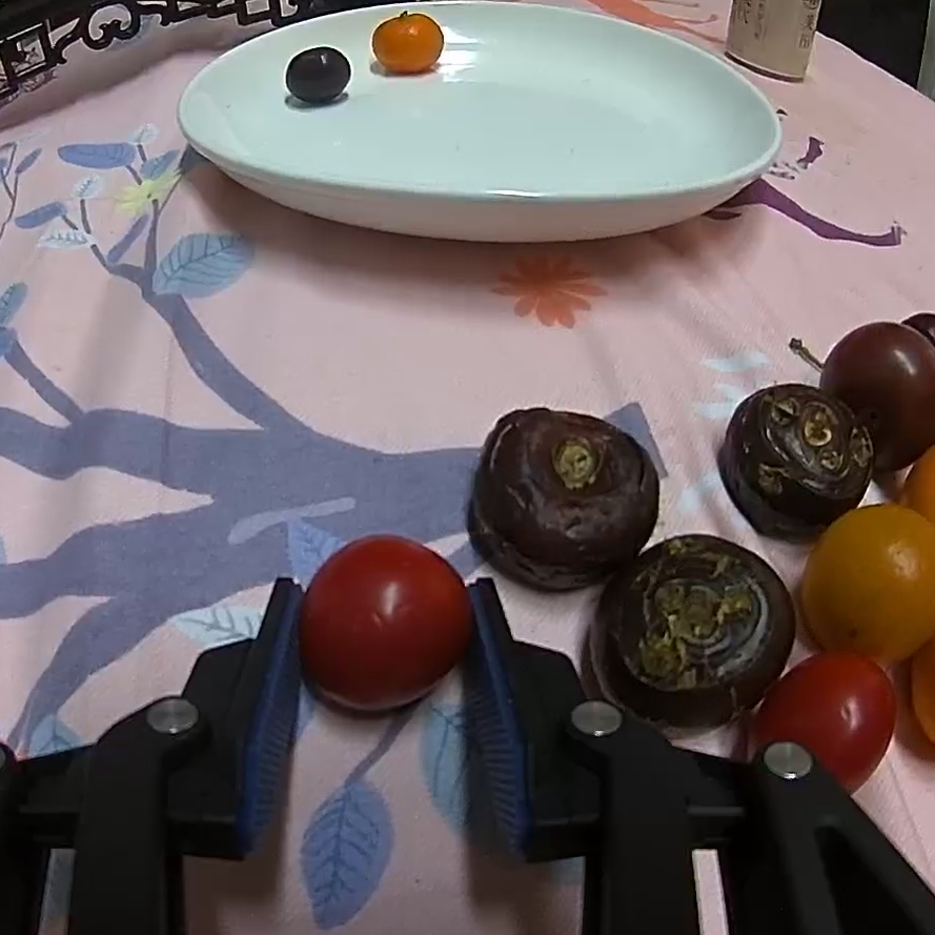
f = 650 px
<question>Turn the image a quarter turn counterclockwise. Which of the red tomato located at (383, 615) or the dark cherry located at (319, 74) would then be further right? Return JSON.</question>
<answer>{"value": "the red tomato"}</answer>
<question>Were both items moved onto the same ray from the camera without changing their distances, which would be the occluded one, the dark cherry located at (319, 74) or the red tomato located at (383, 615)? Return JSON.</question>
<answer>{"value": "the dark cherry"}</answer>
